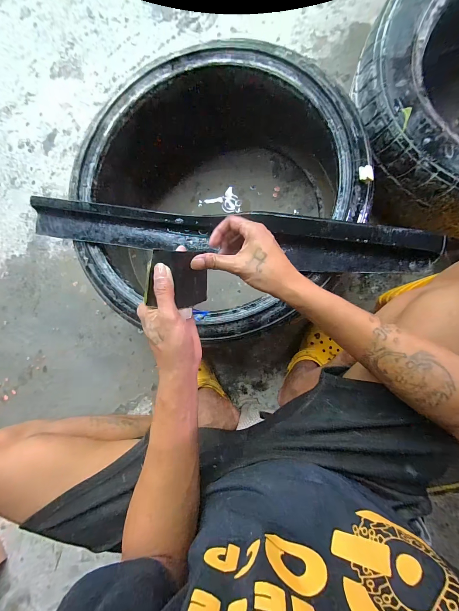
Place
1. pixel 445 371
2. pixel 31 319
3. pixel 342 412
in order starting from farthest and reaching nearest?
pixel 31 319
pixel 342 412
pixel 445 371

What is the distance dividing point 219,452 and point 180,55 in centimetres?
77.3

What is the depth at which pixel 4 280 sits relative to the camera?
0.894 m

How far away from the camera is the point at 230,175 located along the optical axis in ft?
2.537

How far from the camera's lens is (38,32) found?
916mm

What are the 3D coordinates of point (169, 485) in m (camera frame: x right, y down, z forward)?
(-0.072, 0.216, 0.317)

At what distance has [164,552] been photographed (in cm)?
30.8

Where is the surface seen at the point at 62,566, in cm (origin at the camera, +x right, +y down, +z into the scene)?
(-50.6, 79.2, 80.2)

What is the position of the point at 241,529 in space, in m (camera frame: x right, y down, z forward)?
(0.012, 0.236, 0.278)

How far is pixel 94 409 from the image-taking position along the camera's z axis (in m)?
0.801

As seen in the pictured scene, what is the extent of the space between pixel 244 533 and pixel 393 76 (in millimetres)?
748

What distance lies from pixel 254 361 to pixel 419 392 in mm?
477

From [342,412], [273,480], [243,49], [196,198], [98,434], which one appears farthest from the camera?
[196,198]

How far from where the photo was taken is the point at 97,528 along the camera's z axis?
0.403 metres

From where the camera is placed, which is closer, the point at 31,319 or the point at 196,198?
the point at 196,198

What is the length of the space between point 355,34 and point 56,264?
43.11 inches

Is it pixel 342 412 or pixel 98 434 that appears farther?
pixel 98 434

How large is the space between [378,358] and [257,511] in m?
0.214

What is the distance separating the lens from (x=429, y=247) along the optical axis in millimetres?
398

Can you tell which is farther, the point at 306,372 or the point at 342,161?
the point at 306,372

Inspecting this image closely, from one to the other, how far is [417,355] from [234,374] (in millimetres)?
515

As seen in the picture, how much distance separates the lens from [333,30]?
73.3 centimetres

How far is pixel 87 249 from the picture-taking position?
0.560 meters
